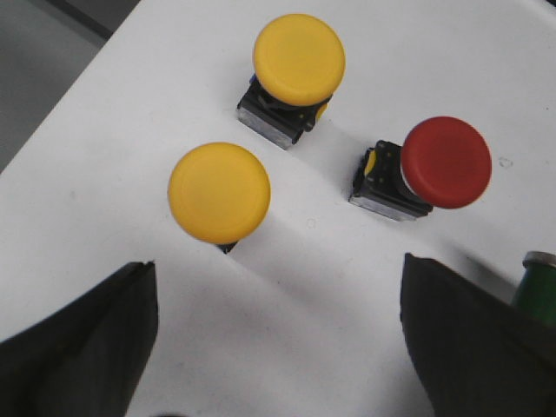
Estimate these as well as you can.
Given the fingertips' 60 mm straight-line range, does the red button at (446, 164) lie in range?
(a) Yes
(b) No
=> (b)
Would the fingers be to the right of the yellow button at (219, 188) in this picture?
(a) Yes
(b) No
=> (a)
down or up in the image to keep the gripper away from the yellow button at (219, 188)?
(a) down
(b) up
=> (a)
